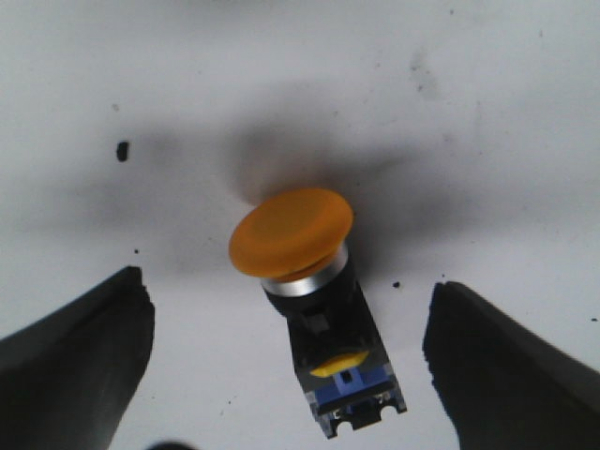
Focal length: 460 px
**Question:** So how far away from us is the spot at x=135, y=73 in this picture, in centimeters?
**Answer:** 13.0 centimeters

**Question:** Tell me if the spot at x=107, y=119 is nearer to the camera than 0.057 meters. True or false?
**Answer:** false

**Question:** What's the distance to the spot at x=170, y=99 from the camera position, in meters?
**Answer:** 0.134 meters

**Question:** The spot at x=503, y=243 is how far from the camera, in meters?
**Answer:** 0.172 meters

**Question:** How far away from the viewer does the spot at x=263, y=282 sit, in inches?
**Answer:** 5.3 inches

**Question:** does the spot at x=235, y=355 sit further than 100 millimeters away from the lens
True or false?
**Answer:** true

